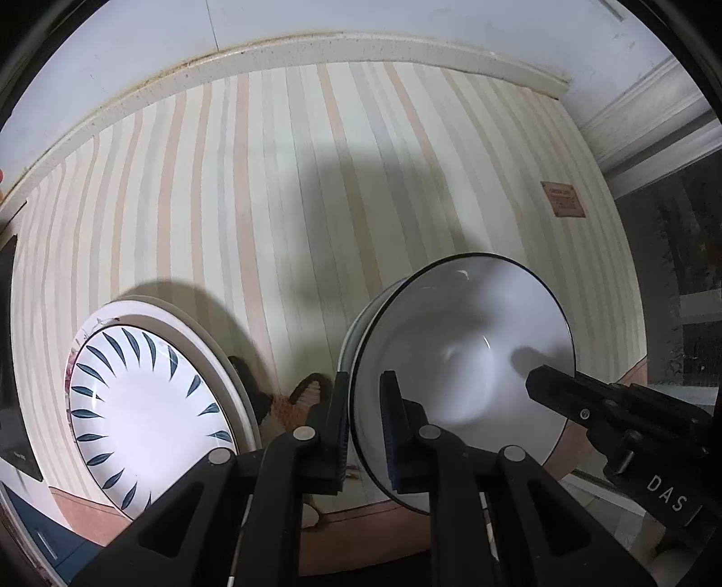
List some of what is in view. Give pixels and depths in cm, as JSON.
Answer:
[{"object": "striped tablecloth", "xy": [316, 180], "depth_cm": 21.6}]

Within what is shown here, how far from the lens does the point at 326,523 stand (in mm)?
180

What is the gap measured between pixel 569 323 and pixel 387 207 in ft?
0.736

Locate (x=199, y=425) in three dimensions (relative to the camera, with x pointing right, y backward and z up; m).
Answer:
(-0.113, -0.156, -0.083)

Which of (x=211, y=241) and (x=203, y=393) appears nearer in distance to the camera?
(x=203, y=393)

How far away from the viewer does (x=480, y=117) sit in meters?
0.254

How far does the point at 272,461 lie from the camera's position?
6.0 cm

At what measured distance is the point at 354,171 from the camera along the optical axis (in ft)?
0.726

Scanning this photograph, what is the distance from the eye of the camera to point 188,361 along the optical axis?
0.484 feet

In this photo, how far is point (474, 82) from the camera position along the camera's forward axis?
265 millimetres

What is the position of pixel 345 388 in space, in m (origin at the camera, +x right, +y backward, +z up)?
(-0.006, -0.093, -0.029)

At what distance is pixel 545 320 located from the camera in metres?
0.114

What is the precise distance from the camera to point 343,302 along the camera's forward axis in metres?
0.206

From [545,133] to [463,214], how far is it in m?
0.237

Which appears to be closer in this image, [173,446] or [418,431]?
[418,431]

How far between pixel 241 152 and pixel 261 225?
0.272 ft

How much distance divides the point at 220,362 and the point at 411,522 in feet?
0.683

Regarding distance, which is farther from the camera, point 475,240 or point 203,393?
point 475,240
